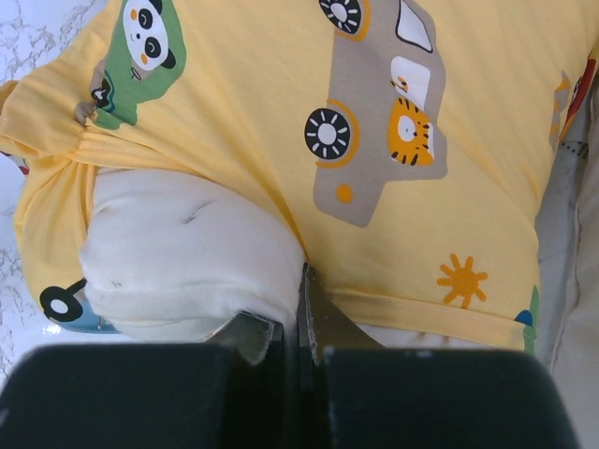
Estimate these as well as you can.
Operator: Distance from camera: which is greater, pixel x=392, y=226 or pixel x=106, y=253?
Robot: Pixel x=392, y=226
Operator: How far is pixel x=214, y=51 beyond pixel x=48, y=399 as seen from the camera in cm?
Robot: Around 11.5 cm
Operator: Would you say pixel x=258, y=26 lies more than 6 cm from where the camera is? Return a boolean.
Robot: True
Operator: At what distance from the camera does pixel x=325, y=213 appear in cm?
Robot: Around 14.1 cm
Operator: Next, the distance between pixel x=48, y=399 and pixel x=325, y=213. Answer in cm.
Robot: Around 11.6 cm
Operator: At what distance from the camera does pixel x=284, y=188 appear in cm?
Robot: Around 14.2 cm
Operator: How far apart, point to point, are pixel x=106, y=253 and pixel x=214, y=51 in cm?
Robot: Around 8.9 cm
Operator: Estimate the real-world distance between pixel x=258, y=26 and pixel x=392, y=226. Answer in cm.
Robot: Around 9.7 cm
